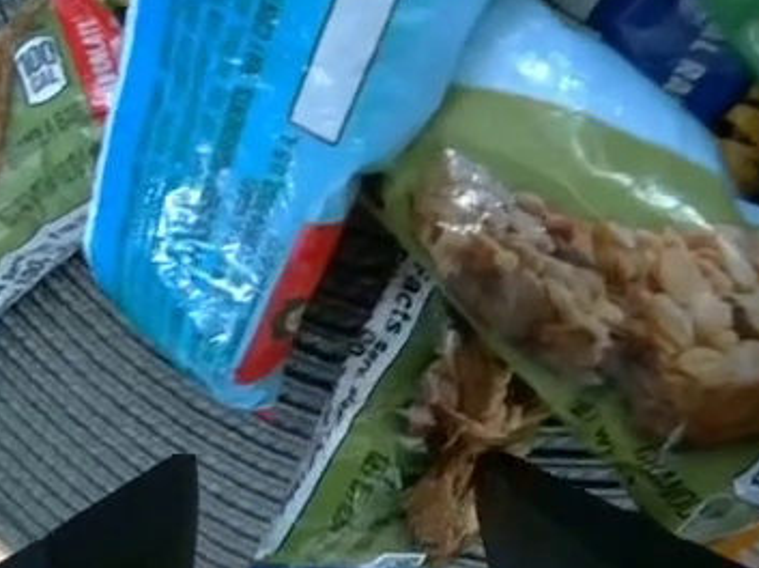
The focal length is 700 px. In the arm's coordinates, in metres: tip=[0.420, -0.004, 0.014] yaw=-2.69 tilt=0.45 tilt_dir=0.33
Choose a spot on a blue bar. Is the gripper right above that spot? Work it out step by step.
Blue bar: at (231, 177)
Going straight down, the gripper lands at: (344, 486)
Gap right in the picture ≈ -0.010 m
Gap up in the picture ≈ 0.047 m
Picture right, in the arm's axes = (cos(yaw), sin(yaw)) = (cos(-2.69), sin(-2.69)) = (-0.900, -0.436)
Picture up, in the arm's axes = (-sin(yaw), cos(yaw)) = (0.436, -0.900)
Move = gap right · picture right + gap up · picture up = -0.010 · (-0.900, -0.436) + 0.047 · (0.436, -0.900) = (0.029, -0.038) m
Goal = tip + move = (0.420, -0.004) + (0.029, -0.038) = (0.449, -0.042) m
Length of the move = √(0.029² + (-0.038)²) = 0.048 m
Lined up (within 0.02 m)? 0.048 ≥ 0.02, so no
